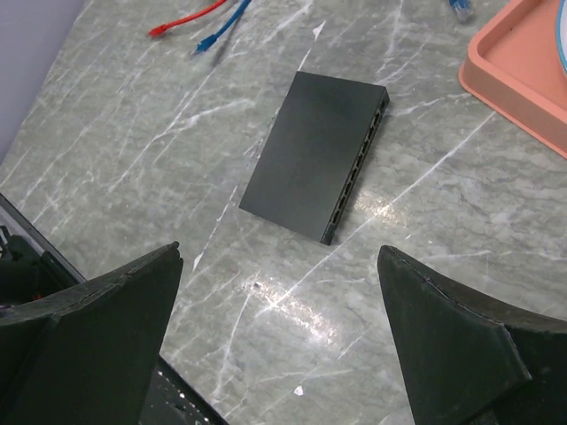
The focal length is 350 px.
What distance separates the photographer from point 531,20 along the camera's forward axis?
29.2 cm

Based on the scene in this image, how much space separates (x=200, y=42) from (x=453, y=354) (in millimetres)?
462

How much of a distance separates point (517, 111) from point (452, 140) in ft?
0.18

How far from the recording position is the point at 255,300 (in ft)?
1.19

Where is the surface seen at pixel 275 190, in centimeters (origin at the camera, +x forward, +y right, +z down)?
(35.1, -1.4, -2.0)

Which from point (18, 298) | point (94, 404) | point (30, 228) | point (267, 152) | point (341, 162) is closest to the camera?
point (94, 404)

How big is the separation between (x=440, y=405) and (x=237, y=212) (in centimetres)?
32.5

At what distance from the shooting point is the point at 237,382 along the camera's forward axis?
0.35 metres

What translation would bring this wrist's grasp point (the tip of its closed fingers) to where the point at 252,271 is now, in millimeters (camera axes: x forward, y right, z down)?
(222, -34, 46)

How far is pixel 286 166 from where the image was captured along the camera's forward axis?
13.84 inches

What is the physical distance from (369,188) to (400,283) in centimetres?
22.2

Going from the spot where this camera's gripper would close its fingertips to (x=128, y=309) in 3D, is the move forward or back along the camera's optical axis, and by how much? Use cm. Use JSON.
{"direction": "back", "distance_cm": 4.6}

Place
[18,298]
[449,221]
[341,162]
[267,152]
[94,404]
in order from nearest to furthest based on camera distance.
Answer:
[94,404], [449,221], [341,162], [267,152], [18,298]

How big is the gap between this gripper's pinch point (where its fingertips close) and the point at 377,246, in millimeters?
194

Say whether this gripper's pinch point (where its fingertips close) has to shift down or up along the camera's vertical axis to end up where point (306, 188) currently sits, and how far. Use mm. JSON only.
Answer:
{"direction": "up", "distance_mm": 40}

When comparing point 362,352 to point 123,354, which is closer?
point 123,354

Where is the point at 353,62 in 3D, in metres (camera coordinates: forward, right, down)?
(0.373, 0.068, -0.160)

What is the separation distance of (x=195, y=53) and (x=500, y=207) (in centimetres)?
42.0

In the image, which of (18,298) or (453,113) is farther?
(18,298)

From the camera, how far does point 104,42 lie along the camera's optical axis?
58.0 centimetres

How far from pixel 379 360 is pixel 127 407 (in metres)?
0.24

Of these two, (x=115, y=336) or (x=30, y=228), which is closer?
(x=115, y=336)

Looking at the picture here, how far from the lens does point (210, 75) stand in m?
0.46

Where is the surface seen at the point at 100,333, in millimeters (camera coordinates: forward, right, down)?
(89, -49, 32)

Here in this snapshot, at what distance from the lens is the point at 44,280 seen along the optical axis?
1.650ft

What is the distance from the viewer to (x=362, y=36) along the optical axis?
375 mm

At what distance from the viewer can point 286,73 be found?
40.7cm
